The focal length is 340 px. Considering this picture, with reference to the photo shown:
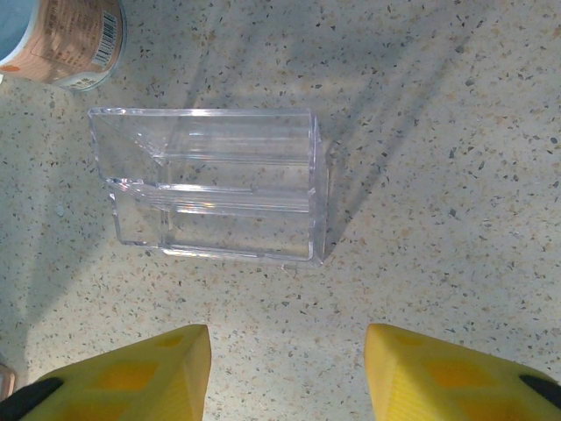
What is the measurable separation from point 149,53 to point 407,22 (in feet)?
0.489

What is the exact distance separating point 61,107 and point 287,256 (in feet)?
0.588

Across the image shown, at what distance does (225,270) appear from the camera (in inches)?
8.63

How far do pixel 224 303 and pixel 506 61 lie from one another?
0.208 metres

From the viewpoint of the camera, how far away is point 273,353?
0.726ft

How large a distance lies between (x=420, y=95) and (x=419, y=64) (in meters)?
0.016

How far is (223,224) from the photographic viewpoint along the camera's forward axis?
0.215 meters

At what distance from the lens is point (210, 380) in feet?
0.769

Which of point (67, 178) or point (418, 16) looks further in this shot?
point (67, 178)

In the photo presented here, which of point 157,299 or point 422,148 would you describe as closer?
point 422,148

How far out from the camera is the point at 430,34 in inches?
6.89

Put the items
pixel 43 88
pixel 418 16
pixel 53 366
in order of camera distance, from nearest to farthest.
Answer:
1. pixel 418 16
2. pixel 43 88
3. pixel 53 366

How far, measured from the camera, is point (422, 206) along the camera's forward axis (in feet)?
0.620

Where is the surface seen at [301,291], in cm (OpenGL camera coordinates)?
(1.2, -4.8, -21.1)

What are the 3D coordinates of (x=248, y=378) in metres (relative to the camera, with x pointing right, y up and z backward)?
(-0.022, -0.110, -0.228)

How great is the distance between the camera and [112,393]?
59mm

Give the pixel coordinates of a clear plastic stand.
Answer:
(215, 184)

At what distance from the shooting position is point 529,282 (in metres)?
0.184
